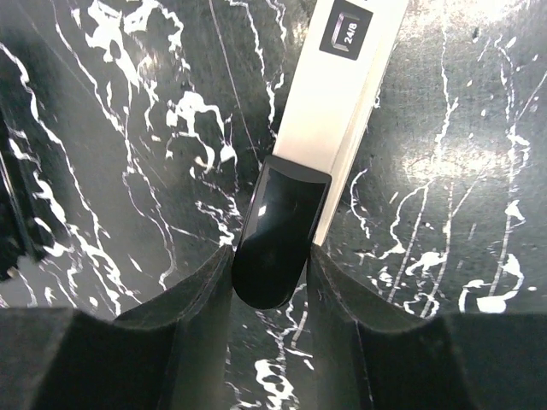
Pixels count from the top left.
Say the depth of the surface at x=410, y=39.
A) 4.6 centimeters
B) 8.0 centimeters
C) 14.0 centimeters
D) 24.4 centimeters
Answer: C) 14.0 centimeters
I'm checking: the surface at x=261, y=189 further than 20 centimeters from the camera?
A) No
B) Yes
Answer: A) No
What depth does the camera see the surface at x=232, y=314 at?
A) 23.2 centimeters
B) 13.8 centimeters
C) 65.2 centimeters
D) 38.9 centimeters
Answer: A) 23.2 centimeters
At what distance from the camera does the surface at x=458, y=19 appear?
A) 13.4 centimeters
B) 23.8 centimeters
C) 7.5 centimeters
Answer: A) 13.4 centimeters
